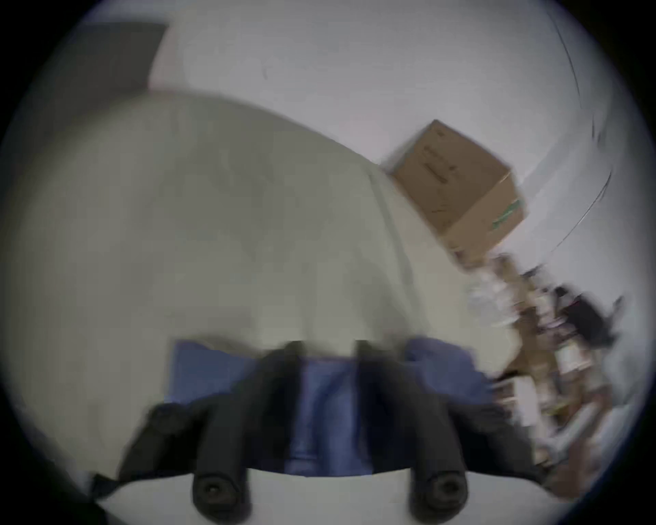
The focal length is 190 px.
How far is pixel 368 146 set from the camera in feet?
3.257

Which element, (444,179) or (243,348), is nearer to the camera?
(243,348)

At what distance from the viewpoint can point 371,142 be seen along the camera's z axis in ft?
3.190

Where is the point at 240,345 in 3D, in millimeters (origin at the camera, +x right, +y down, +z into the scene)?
(-79, 74, 154)

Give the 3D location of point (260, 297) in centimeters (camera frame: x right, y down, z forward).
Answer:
(-7.1, 3.6, 19.4)

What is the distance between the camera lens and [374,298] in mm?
287

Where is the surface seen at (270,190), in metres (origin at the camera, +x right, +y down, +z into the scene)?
(-0.102, -0.128, 0.318)

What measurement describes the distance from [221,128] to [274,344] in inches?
20.59

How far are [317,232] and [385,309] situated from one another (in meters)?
0.164

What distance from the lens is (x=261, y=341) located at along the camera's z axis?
0.167 metres

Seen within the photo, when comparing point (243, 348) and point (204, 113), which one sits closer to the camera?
point (243, 348)

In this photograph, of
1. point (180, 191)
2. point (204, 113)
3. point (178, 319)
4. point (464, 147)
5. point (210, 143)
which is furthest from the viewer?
point (464, 147)

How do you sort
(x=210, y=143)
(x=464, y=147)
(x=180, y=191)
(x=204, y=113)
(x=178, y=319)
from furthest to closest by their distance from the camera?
(x=464, y=147)
(x=204, y=113)
(x=210, y=143)
(x=180, y=191)
(x=178, y=319)

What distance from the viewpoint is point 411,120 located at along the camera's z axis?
2.828 feet

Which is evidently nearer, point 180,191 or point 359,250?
point 180,191

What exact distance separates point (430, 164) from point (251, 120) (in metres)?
0.916

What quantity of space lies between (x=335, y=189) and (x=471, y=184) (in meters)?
0.686

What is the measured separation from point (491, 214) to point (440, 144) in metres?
0.485

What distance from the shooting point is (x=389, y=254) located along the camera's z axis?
1.328ft

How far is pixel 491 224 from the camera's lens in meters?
0.747

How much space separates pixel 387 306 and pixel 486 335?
18.45 inches

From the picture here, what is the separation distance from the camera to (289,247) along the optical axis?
10.30 inches

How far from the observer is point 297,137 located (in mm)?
614
